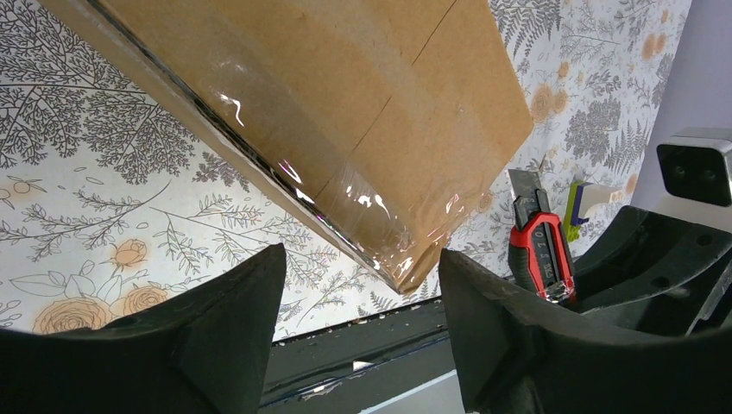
Prompt: A stop to keep the red-and-black cutter at pixel (539, 258) from being shoved away by the gripper should go on which side of the red-and-black cutter at pixel (539, 258), left or right, in the camera's view?
Response: Right

Prompt: If the goal is to get the red-and-black cutter at pixel (539, 258) farther from the photo's vertical midline, should I tap its left or right side?
Response: Left

